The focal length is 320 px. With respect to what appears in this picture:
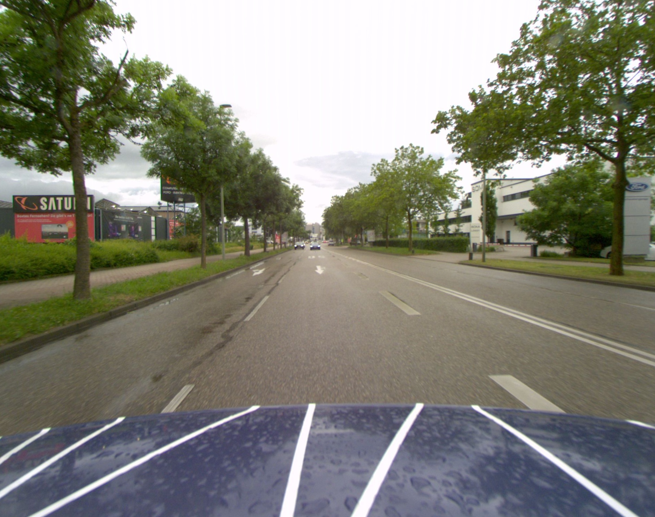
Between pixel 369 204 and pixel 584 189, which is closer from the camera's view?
pixel 584 189

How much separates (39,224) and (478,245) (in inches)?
1740

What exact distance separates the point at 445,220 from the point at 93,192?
6759 cm

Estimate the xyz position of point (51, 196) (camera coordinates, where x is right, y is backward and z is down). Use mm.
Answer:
(-26454, -28952, -5949)

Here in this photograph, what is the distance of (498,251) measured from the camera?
3391cm

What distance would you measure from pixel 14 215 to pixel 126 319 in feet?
113

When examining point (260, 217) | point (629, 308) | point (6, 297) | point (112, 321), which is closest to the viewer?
point (112, 321)

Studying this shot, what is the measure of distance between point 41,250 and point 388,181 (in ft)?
107

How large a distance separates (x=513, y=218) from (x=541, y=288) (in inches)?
1731

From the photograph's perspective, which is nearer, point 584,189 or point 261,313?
point 261,313

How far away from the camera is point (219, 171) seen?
14.7 metres

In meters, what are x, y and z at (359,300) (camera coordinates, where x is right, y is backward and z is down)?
(0.84, -8.83, 1.15)

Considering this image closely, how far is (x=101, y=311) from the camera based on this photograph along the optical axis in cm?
721

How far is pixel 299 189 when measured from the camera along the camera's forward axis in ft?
122

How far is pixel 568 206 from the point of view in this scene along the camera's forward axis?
21043 millimetres

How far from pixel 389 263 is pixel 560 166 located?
1381 cm

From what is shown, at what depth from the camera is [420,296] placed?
9.16 m

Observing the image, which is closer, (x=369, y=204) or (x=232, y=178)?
(x=232, y=178)

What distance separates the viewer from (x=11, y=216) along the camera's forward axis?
29610 millimetres

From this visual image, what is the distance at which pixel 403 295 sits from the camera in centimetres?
947

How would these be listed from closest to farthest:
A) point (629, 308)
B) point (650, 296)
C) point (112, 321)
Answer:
point (112, 321)
point (629, 308)
point (650, 296)

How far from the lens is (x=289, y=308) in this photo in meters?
8.05

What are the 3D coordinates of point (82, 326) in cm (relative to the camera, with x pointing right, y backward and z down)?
(-502, -632, 138)
